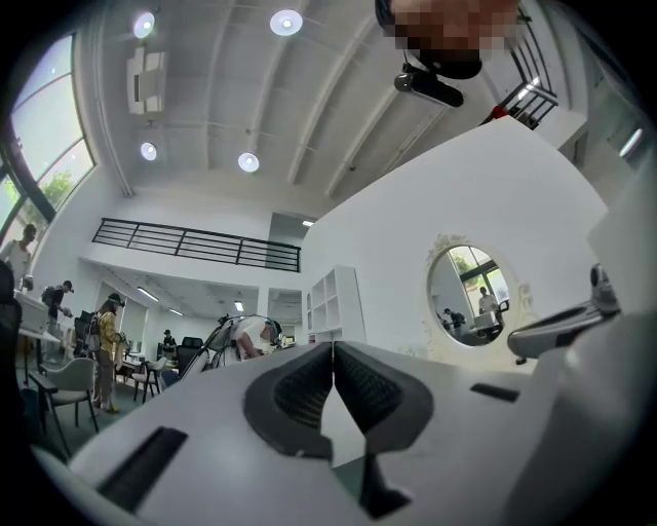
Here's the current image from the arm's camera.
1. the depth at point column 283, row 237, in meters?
4.726
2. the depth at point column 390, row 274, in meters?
1.242
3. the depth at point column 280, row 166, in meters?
4.527
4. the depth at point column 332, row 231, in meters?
2.474
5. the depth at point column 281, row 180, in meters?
5.012
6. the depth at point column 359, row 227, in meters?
1.760
